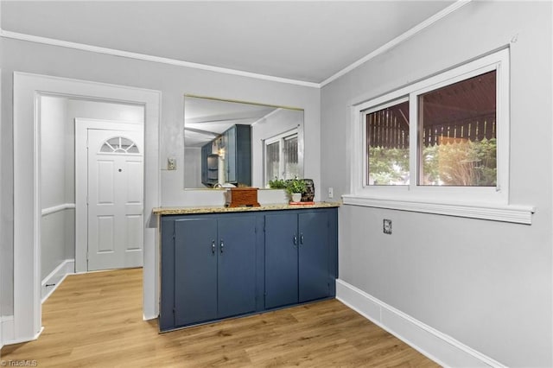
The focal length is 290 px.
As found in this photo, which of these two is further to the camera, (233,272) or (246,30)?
(233,272)

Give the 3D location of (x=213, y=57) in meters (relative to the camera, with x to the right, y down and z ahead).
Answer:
(-0.58, -1.18, 2.73)

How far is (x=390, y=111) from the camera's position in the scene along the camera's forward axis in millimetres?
2711

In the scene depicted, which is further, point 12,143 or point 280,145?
point 280,145

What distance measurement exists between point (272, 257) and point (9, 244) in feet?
7.05

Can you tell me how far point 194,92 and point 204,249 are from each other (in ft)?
4.98

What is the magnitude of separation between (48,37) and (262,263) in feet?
8.57

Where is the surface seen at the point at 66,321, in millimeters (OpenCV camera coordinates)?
(-1872, 1226, 2607)

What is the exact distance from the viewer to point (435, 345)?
6.84 feet

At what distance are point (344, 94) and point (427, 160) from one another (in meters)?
1.16

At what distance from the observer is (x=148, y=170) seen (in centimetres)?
270

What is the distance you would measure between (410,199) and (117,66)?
2764 mm

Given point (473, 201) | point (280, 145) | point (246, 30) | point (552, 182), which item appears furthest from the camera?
point (280, 145)

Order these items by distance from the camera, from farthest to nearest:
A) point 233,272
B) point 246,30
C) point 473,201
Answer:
point 233,272 → point 246,30 → point 473,201

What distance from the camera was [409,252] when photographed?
234 cm

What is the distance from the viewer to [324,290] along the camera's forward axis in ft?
10.2

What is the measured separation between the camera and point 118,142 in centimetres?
412

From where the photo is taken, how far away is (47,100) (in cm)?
322

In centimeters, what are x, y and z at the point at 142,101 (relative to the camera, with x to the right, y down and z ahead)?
(-122, -75, 267)

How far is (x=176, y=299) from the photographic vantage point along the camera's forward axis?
8.15ft

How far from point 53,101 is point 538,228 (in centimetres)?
452

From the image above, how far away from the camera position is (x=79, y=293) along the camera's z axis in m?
3.26

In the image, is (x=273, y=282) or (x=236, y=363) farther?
(x=273, y=282)
